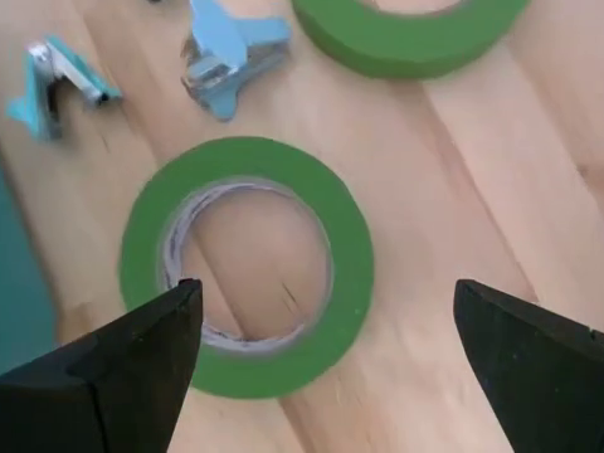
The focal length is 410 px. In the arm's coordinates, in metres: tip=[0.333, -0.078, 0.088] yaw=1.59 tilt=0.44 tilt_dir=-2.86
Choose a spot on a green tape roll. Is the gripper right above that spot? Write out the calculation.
Green tape roll: at (389, 45)
Spot straight below the gripper: (340, 286)
Error right in the picture ≈ 0.023 m
Error up in the picture ≈ 0.105 m
Picture right, in the arm's axes = (cos(yaw), sin(yaw)) = (cos(1.59), sin(1.59)) = (-0.019, 1.000)
Picture up, in the arm's axes = (-sin(yaw), cos(yaw)) = (-1.000, -0.019)
Move = error right × picture right + error up × picture up = 0.023 × (-0.019, 1.000) + 0.105 × (-1.000, -0.019) = (-0.105, 0.021) m
Target = tip + move = (0.333, -0.078) + (-0.105, 0.021) = (0.228, -0.057) m
Distance to move = √((-0.105)² + 0.021²) = 0.107 m
Lined up (within 0.02 m)? 0.107 ≥ 0.02, so no
